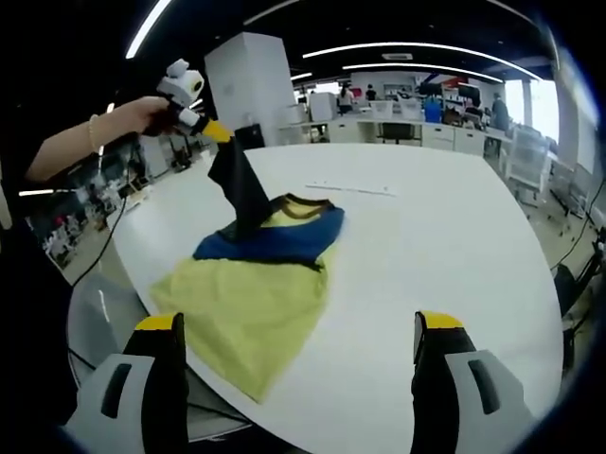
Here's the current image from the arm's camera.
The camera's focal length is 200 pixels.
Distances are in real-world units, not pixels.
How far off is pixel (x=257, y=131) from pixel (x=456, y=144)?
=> 106.3 inches.
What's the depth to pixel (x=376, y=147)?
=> 36.7 inches.
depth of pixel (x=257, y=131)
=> 108.0 inches.
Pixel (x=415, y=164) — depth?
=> 26.4 inches.
